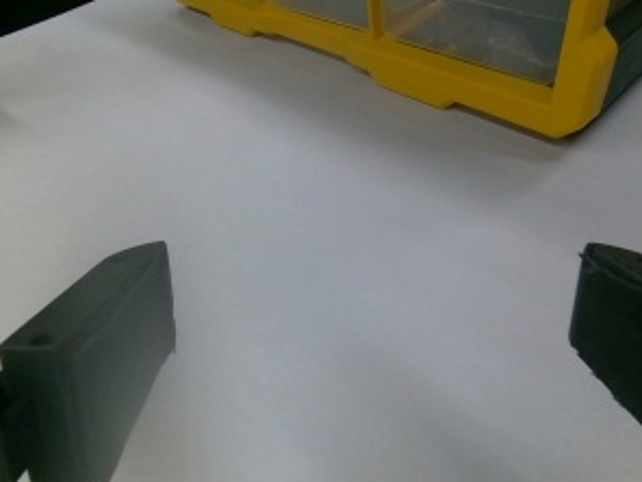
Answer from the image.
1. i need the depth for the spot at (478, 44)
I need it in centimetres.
roughly 23.9cm
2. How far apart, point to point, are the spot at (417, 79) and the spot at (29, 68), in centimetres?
roughly 33.1cm
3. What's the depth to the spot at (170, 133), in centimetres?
roughly 29.1cm
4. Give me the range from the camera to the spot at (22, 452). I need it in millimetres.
roughly 63mm
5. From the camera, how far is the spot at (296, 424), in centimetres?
roughly 15.5cm
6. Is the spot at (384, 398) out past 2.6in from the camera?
yes
